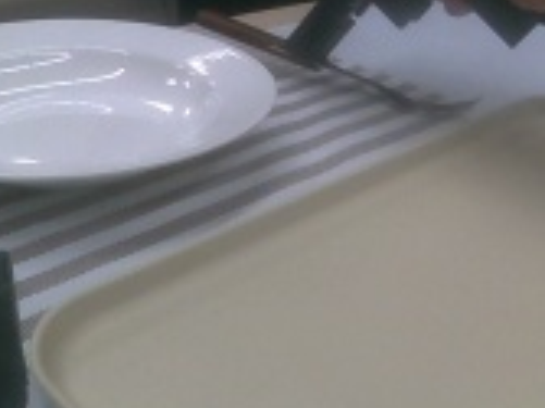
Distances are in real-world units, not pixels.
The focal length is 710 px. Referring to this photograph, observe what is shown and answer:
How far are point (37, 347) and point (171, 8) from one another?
1765mm

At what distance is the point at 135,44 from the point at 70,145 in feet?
0.330

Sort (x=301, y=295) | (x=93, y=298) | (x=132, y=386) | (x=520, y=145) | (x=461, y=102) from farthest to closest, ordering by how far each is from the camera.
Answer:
1. (x=461, y=102)
2. (x=520, y=145)
3. (x=301, y=295)
4. (x=93, y=298)
5. (x=132, y=386)

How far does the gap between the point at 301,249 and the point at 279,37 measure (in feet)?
0.962

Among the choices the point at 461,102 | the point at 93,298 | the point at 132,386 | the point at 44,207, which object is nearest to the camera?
the point at 132,386

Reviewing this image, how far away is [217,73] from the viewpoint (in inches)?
15.79

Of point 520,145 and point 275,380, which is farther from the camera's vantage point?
point 520,145

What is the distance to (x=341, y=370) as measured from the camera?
0.757 feet

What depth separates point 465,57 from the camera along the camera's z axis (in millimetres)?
554

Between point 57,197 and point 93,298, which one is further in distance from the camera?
point 57,197

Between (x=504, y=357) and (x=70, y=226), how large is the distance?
183 mm

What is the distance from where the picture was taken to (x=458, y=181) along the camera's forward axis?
1.168 feet

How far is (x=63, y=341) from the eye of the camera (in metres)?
0.232

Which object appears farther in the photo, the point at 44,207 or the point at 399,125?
the point at 399,125

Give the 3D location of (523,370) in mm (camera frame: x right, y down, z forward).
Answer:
(85, 57, 236)

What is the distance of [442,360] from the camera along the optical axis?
0.238 m

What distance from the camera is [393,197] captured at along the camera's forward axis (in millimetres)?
337

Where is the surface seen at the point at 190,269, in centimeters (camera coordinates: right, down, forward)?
(-3.1, 2.5, 27.2)

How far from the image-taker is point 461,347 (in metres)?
0.245

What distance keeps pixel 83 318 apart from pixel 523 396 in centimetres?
14.9

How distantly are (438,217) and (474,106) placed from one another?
0.162 meters

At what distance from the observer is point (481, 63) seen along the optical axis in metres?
0.545

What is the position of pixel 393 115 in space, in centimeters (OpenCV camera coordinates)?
(7.4, -5.4, 43.5)
